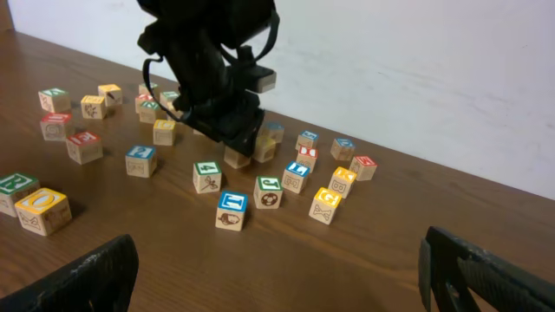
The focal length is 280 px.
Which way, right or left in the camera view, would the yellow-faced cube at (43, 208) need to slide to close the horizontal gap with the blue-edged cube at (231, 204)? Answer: Right.
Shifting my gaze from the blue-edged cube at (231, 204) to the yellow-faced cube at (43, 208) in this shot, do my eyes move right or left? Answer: Left.
